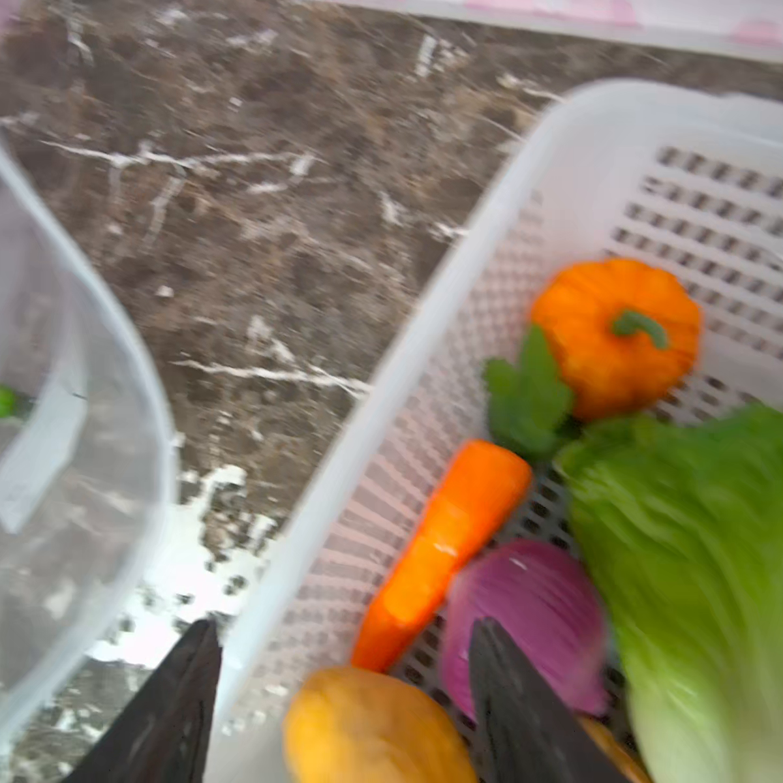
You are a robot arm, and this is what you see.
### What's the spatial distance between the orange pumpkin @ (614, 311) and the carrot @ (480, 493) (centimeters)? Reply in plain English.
The segment joining the orange pumpkin @ (614, 311) and the carrot @ (480, 493) has a length of 10.2 centimeters.

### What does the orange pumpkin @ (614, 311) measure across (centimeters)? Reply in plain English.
Measured across, the orange pumpkin @ (614, 311) comes to 6.5 centimeters.

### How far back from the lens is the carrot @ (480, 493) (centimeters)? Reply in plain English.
Seen from the camera, the carrot @ (480, 493) lies at a depth of 21.8 centimeters.

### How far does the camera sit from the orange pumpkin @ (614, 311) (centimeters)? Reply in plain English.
Measured from the camera, the orange pumpkin @ (614, 311) is 20.6 centimeters away.

